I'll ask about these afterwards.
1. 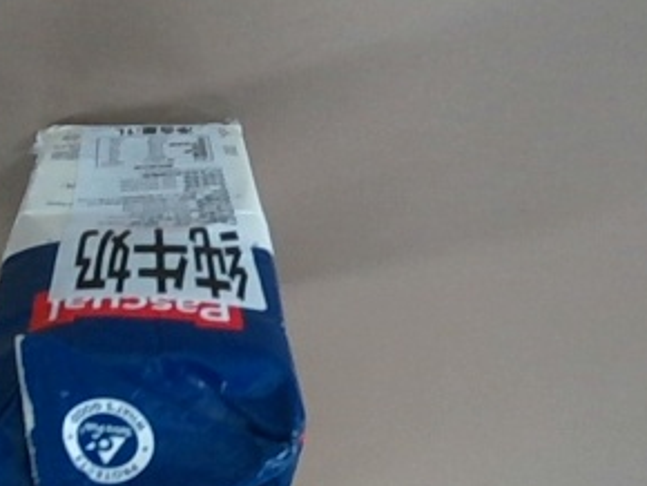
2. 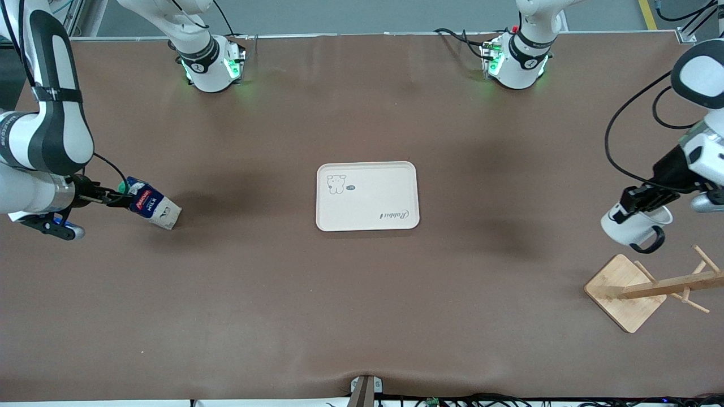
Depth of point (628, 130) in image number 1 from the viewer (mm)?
361 mm.
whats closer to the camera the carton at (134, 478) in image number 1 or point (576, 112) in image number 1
The carton at (134, 478) in image number 1.
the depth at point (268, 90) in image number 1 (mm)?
324 mm.
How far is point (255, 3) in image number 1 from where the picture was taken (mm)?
310 mm.
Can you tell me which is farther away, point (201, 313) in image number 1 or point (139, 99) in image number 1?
Point (139, 99) in image number 1.
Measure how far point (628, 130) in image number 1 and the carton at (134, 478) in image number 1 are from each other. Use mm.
273 mm.
